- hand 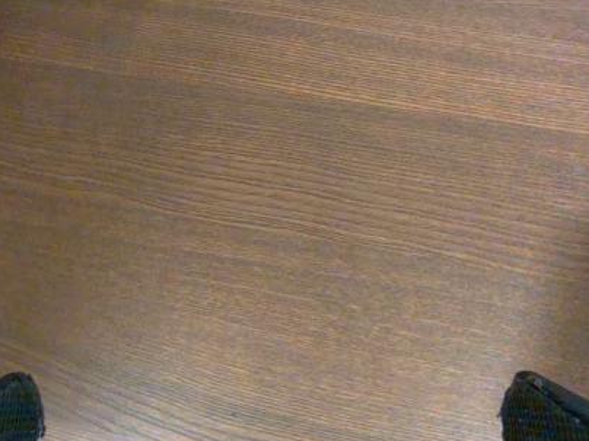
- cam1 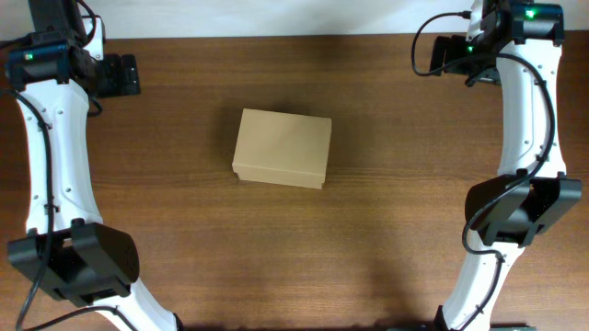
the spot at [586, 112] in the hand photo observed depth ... 33.4 cm
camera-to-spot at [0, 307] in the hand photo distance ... 36.1 cm
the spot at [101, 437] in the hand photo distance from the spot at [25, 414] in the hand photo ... 29.7 cm
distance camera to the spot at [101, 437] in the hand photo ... 34.2 cm
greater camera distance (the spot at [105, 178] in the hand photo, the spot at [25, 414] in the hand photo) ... The spot at [105, 178] in the hand photo
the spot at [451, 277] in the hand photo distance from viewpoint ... 33.0 cm
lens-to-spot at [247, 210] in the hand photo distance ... 35.0 cm
